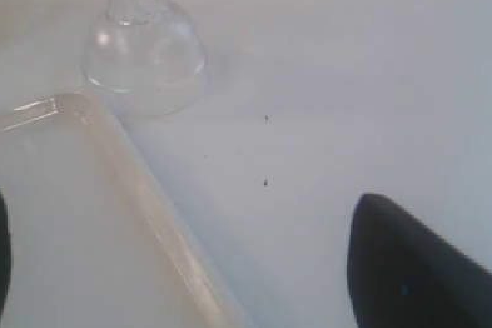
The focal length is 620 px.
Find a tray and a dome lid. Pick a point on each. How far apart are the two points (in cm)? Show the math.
Tray: pixel (192, 272), depth ≈ 29.6 cm
Dome lid: pixel (144, 51), depth ≈ 39.2 cm
Gap in the image plane ≈ 11.5 cm
Depth gap = 39.2 - 29.6 = 9.6 cm
Straight-line distance = √(gap in the image plane² + depth gap²) = √(11.5² + 9.6²) = 15.0 cm
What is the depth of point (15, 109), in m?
0.400
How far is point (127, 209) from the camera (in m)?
0.335
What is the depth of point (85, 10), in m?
0.530
